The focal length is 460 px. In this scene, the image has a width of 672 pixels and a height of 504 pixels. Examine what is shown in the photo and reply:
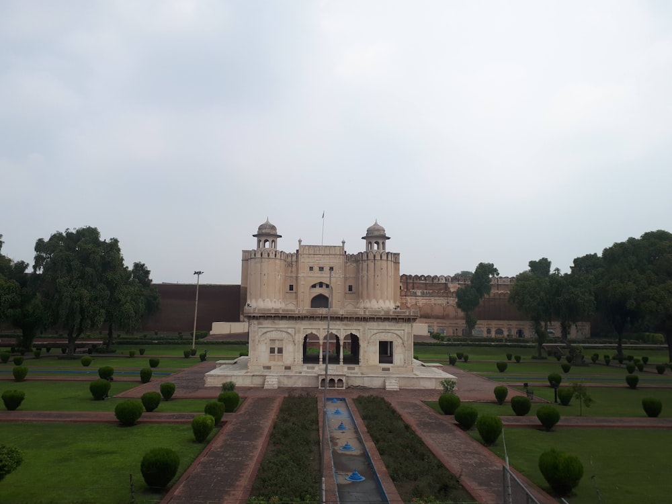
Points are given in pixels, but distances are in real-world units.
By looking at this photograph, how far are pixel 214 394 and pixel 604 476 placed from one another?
1799cm

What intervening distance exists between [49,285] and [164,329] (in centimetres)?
2361

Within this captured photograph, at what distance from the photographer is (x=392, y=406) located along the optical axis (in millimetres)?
21656

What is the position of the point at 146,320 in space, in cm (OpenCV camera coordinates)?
(-2448, 888, 5956)

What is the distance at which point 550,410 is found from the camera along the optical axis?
1750cm

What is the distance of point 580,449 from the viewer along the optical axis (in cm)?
1508

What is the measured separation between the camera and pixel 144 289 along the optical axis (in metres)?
56.7

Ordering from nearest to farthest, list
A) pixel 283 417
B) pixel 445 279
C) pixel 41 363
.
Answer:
1. pixel 283 417
2. pixel 41 363
3. pixel 445 279

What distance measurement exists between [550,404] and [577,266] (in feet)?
172

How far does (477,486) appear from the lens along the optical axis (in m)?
11.5

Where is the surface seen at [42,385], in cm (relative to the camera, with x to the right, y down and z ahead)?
(-1622, 738, 2555)

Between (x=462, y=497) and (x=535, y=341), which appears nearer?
(x=462, y=497)

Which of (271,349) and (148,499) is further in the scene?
(271,349)

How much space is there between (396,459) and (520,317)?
199 feet

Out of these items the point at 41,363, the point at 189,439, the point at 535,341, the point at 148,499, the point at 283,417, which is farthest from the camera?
the point at 535,341

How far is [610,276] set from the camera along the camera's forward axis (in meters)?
44.0

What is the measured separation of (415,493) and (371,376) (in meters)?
16.9

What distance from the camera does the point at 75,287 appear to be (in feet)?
122

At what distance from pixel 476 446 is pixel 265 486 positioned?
25.3 ft

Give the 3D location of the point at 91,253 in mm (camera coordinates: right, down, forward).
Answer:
(-20456, 84, 38688)

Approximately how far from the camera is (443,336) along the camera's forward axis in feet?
196

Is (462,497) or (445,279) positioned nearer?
(462,497)

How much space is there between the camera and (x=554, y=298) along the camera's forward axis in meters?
46.1
